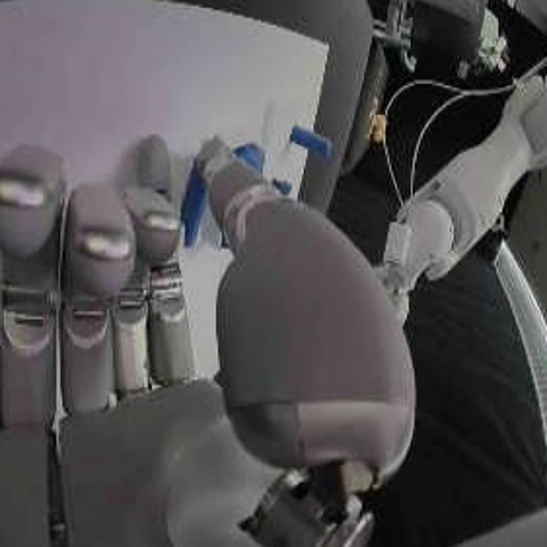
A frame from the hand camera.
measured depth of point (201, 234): 8 in
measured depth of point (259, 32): 6 in
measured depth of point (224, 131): 7 in
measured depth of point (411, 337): 55 in
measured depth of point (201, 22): 4 in
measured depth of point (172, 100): 5 in
